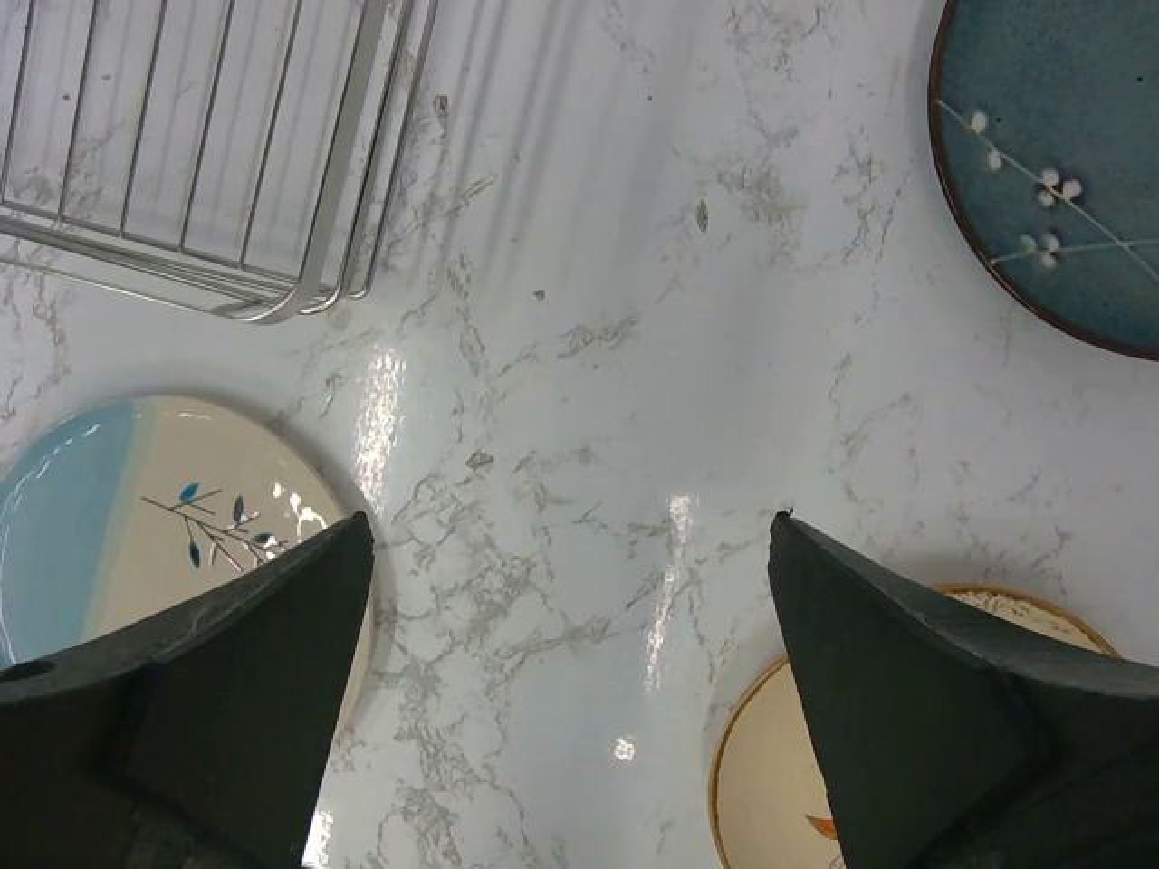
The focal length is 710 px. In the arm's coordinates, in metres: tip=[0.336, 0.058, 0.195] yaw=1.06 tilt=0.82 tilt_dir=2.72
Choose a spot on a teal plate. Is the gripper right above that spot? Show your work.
Teal plate: pixel (1044, 85)
Where the gripper would land: (606, 461)
Error right in the picture ≈ 0.183 m
Error up in the picture ≈ 0.158 m
Picture right, in the arm's axes = (cos(yaw), sin(yaw)) = (cos(1.06), sin(1.06)) = (0.489, 0.872)
Picture up, in the arm's axes = (-sin(yaw), cos(yaw)) = (-0.872, 0.489)
Move = error right * picture right + error up * picture up = 0.183 * (0.489, 0.872) + 0.158 * (-0.872, 0.489) = (-0.048, 0.237) m
Goal = tip + move = (0.336, 0.058) + (-0.048, 0.237) = (0.288, 0.295) m
Length of the move = sqrt((-0.048)^2 + 0.237^2) = 0.242 m
Lined up (within 0.02 m)? 0.242 >= 0.02, so no
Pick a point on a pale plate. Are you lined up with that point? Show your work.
Pale plate: pixel (147, 502)
Where the gripper would land: (606, 461)
Error right in the picture ≈ -0.230 m
Error up in the picture ≈ -0.020 m
Picture right, in the arm's axes = (cos(yaw), sin(yaw)) = (cos(1.06), sin(1.06)) = (0.489, 0.872)
Picture up, in the arm's axes = (-sin(yaw), cos(yaw)) = (-0.872, 0.489)
Move = error right * picture right + error up * picture up = -0.230 * (0.489, 0.872) + (-0.020) * (-0.872, 0.489) = (-0.095, -0.210) m
Goal = tip + move = (0.336, 0.058) + (-0.095, -0.210) = (0.241, -0.152) m
Length of the move = sqrt((-0.095)^2 + (-0.210)^2) = 0.230 m
Lined up (within 0.02 m)? 0.230 >= 0.02, so no
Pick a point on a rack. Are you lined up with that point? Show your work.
Rack: pixel (203, 154)
Where the gripper would land: (606, 461)
Error right in the picture ≈ -0.192 m
Error up in the picture ≈ 0.148 m
Picture right, in the arm's axes = (cos(yaw), sin(yaw)) = (cos(1.06), sin(1.06)) = (0.489, 0.872)
Picture up, in the arm's axes = (-sin(yaw), cos(yaw)) = (-0.872, 0.489)
Move = error right * picture right + error up * picture up = -0.192 * (0.489, 0.872) + 0.148 * (-0.872, 0.489) = (-0.223, -0.095) m
Goal = tip + move = (0.336, 0.058) + (-0.223, -0.095) = (0.113, -0.037) m
Length of the move = sqrt((-0.223)^2 + (-0.095)^2) = 0.242 m
Lined up (within 0.02 m)? 0.242 >= 0.02, so no
